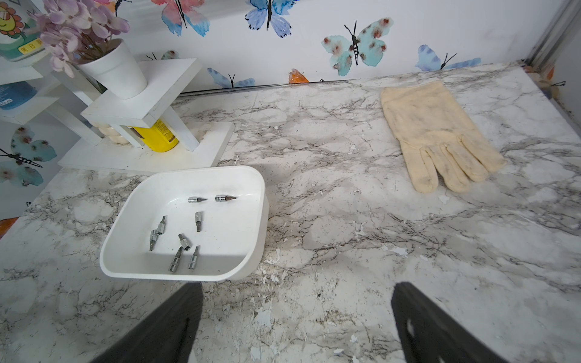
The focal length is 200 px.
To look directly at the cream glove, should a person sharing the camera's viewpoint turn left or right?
Right
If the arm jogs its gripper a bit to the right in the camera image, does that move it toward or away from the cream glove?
Toward
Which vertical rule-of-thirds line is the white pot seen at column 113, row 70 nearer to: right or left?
Left
